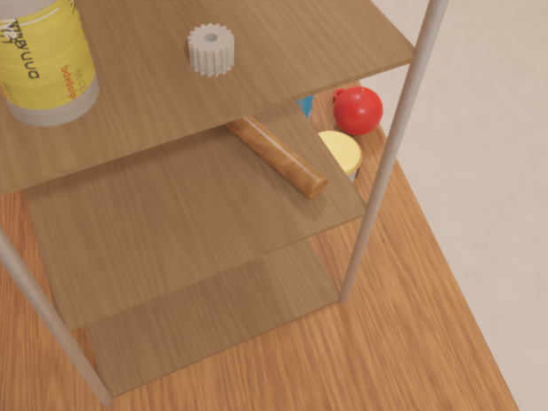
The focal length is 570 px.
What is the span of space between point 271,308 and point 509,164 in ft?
4.03

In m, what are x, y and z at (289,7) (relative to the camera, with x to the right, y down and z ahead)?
(0.011, -0.146, 0.414)

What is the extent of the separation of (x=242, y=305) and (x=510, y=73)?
5.136ft

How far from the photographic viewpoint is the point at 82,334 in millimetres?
672

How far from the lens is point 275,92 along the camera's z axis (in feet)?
1.20

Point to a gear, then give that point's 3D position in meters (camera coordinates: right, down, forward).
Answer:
[211, 50], at (-0.040, -0.098, 0.355)

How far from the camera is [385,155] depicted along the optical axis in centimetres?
47.4

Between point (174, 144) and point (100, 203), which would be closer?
point (100, 203)

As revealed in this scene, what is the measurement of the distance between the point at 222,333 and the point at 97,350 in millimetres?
146

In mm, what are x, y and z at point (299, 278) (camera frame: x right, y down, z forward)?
(31, 92, 720)

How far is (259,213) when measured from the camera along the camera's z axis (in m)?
0.54

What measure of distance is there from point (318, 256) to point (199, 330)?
0.583 feet

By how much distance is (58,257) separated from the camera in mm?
506

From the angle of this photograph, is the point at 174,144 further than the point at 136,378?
No

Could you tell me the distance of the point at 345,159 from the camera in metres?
0.79

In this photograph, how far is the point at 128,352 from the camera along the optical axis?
2.154 ft

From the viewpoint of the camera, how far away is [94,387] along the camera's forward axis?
571mm
